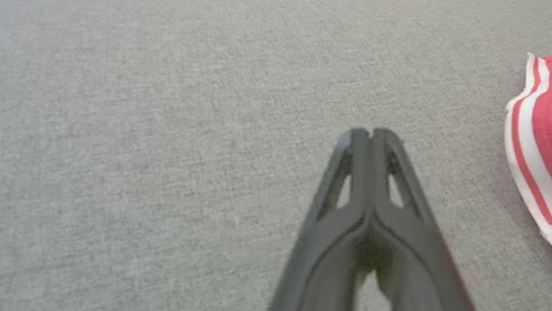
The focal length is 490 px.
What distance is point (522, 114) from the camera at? Roughly 0.192 meters from the viewpoint.
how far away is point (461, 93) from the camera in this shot Approximately 0.258 meters.
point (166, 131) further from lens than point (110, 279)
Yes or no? Yes.
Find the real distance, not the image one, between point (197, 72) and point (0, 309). Best guess: 0.138 meters.
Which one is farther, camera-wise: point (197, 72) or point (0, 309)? I'd go with point (197, 72).
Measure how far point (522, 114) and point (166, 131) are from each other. My estimate is 0.156 meters.
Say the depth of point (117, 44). The depth is 0.289 meters.
